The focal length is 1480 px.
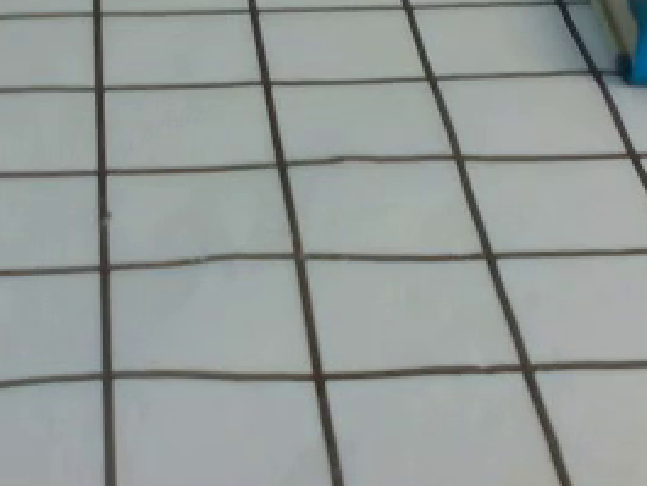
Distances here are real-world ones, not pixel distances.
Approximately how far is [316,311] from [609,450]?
7.6 cm

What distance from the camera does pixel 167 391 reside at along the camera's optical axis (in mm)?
335

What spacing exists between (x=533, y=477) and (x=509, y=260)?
72mm

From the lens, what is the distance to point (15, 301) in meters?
0.353

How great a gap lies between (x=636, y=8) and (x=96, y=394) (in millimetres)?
199

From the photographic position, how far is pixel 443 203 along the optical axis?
1.294ft

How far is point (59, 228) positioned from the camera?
14.75 inches

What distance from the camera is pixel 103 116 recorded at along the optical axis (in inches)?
16.24

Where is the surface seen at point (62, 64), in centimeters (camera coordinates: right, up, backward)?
(-7.6, 5.2, -42.9)

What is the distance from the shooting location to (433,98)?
431 mm

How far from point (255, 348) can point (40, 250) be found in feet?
0.206

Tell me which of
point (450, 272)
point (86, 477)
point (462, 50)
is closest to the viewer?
point (86, 477)

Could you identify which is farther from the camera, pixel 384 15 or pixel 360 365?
pixel 384 15

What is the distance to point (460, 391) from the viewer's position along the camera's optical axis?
0.343 m

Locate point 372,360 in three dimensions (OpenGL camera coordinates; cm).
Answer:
(1.1, -2.8, -34.9)

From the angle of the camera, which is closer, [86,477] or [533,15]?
[86,477]

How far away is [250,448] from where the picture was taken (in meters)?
0.324

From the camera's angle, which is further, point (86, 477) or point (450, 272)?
point (450, 272)

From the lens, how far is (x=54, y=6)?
0.453 meters

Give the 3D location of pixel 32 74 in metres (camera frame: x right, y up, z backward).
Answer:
(-0.084, 0.049, -0.425)

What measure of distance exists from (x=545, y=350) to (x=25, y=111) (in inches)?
6.30

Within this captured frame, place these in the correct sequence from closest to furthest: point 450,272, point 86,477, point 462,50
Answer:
point 86,477
point 450,272
point 462,50

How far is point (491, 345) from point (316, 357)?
0.042 meters
